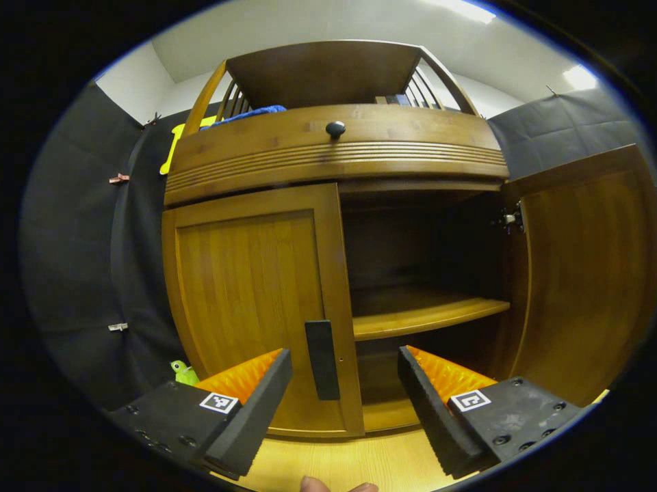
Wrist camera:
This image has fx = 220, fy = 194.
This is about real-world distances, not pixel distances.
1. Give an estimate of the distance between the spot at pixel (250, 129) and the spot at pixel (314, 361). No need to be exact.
39 centimetres.
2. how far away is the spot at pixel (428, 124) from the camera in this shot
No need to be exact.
27 centimetres.
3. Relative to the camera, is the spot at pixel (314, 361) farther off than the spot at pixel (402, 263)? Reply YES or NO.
NO.
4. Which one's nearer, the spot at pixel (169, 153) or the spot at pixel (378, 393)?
The spot at pixel (378, 393).
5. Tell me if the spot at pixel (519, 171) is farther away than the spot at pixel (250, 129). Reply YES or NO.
YES.
